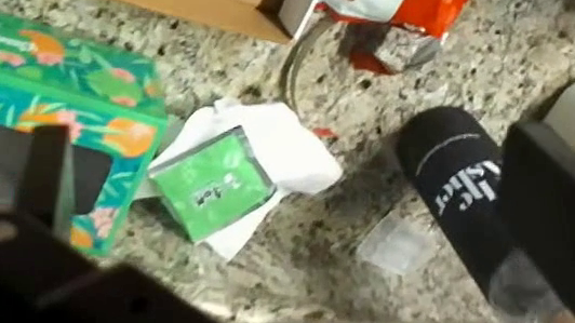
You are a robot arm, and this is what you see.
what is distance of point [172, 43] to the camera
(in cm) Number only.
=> 59.0
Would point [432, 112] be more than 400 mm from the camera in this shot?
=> Yes.
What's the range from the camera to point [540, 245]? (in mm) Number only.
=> 157
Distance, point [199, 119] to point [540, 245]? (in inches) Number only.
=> 18.4
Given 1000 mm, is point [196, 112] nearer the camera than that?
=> Yes.
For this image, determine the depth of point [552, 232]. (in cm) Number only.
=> 15.3
